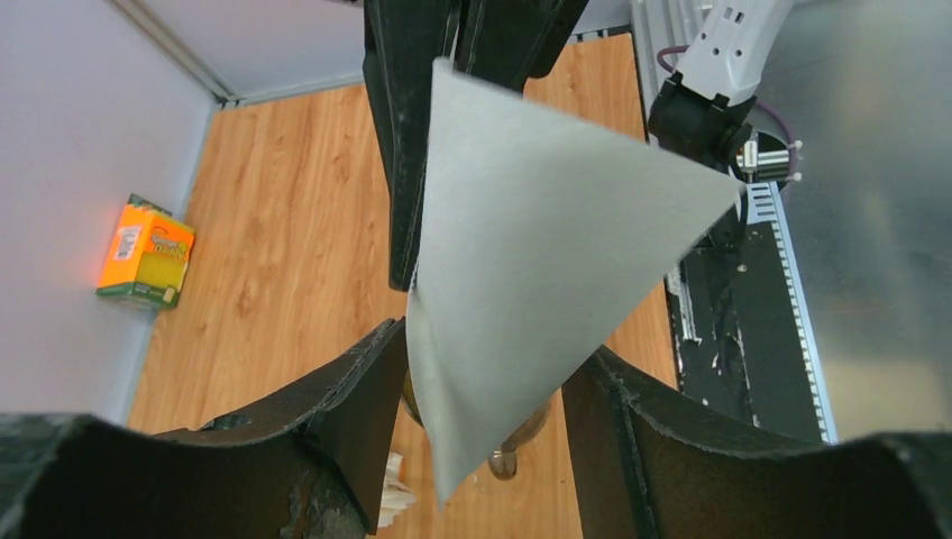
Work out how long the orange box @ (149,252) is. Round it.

5 inches

